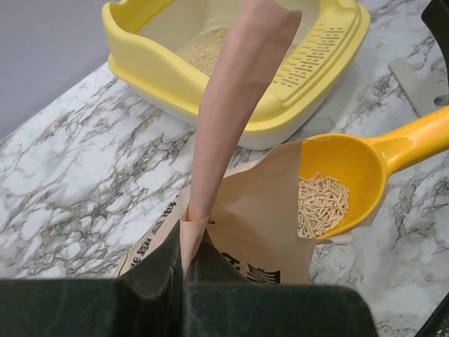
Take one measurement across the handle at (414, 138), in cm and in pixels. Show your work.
Physical size ≈ 2.1 cm
Opposite edges: (408, 124), (423, 159)
Apparent size = √((423 - 408)² + (159 - 124)²) = 38 px
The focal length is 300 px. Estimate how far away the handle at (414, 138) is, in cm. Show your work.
Distance from the camera = focal length · physical size / apparent size = 300 · 2.1 / 38 = 16.6 cm
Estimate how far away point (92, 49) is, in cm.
64.9
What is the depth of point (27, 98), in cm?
61.8
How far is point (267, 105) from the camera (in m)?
0.35
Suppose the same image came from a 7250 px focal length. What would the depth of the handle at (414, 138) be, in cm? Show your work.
Distance from the camera = focal length · physical size / apparent size = 7250 · 2.1 / 38 = 400.7 cm
